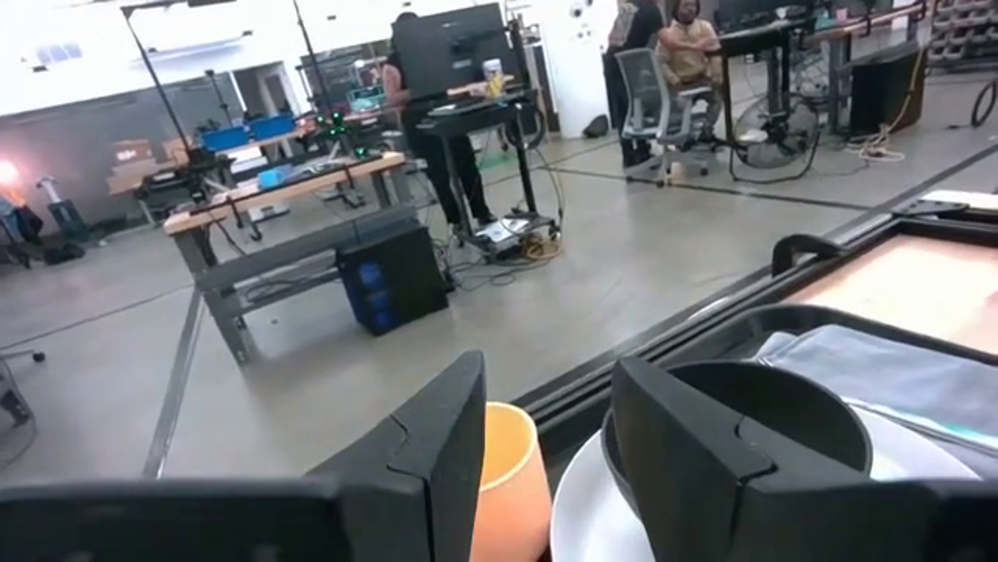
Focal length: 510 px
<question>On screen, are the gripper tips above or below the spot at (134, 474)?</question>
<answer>Above.</answer>
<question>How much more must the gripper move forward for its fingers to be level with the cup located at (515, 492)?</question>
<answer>Approximately 145 millimeters.</answer>
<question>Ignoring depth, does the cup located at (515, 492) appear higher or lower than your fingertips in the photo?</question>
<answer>Lower.</answer>
